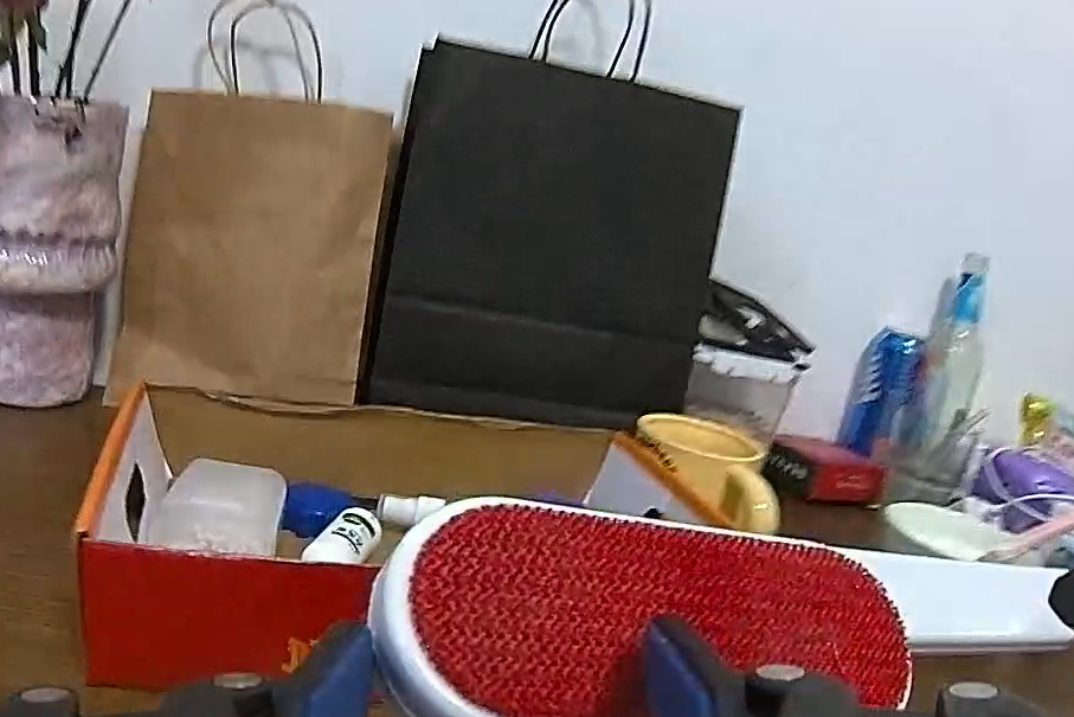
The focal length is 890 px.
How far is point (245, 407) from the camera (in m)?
0.55
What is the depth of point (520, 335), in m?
0.68
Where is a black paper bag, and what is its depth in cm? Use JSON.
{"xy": [553, 222], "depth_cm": 66.4}
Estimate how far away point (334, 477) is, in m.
0.57
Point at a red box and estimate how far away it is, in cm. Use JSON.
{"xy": [165, 618], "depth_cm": 33.2}
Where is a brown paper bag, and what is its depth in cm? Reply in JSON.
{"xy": [257, 211], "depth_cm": 66.3}
